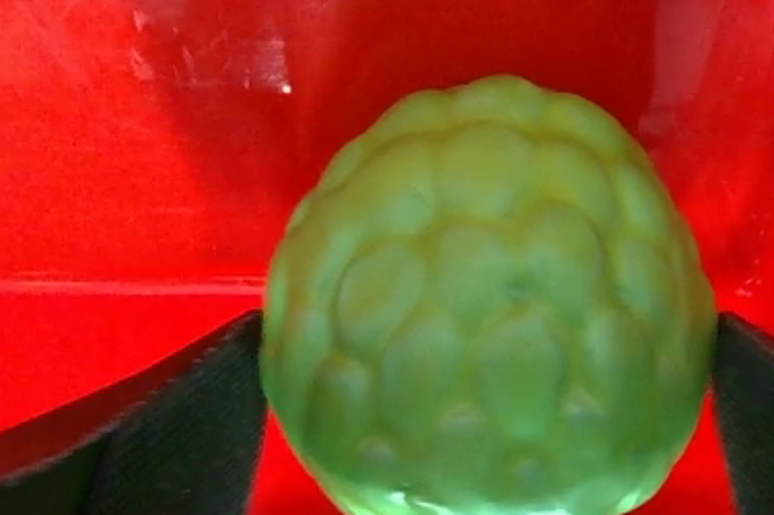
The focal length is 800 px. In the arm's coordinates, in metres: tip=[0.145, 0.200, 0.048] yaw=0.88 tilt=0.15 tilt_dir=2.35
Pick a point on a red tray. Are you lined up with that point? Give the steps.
Red tray: at (71, 11)
Going straight down, the gripper lands at: (481, 330)
Offset right in the image ≈ -0.071 m
Offset up in the image ≈ 0.049 m
Image right, in the arm's axes = (cos(yaw), sin(yaw)) = (cos(0.88), sin(0.88)) = (0.637, 0.771)
Image up, in the arm's axes = (-sin(yaw), cos(yaw)) = (-0.771, 0.637)
Move = offset right * image right + offset up * image up = -0.071 * (0.637, 0.771) + 0.049 * (-0.771, 0.637) = (-0.083, -0.024) m
Target = tip + move = (0.145, 0.200) + (-0.083, -0.024) = (0.062, 0.176) m
Length of the move = sqrt((-0.083)^2 + (-0.024)^2) = 0.086 m
Lined up (within 0.02 m)? 0.086 >= 0.02, so no
